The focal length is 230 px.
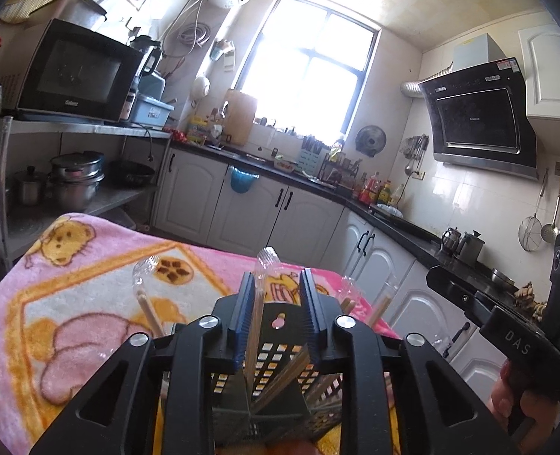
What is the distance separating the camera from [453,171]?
4.069ft

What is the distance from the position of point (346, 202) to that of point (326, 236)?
0.911ft

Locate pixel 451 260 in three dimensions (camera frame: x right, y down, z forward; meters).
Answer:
(0.799, 0.155, 0.855)

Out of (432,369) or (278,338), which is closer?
(432,369)

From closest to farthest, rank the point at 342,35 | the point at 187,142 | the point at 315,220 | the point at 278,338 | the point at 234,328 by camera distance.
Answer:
the point at 234,328 → the point at 278,338 → the point at 187,142 → the point at 315,220 → the point at 342,35

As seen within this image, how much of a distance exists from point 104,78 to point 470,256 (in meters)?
1.68

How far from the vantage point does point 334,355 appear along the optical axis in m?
0.07

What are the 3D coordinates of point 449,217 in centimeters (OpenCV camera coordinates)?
(110.4, -6.1, 121.6)

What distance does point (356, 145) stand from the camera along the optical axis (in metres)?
1.95

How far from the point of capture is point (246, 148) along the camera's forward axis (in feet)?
6.36

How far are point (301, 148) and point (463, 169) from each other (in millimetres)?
1354

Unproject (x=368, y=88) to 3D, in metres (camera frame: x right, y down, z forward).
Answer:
(0.857, -1.330, 1.826)

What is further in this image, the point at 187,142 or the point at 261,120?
the point at 261,120

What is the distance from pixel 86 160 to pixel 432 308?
1368 mm

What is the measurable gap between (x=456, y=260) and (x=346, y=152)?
4.513 feet

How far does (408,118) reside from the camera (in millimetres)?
1899

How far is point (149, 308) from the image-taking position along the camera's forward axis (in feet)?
0.35

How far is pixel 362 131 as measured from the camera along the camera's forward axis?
74.93 inches

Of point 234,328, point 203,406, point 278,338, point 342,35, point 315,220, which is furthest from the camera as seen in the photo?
point 342,35

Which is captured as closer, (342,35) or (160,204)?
(160,204)

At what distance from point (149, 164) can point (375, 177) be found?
1733mm

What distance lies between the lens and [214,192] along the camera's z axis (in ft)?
4.80

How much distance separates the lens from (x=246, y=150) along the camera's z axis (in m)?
1.94
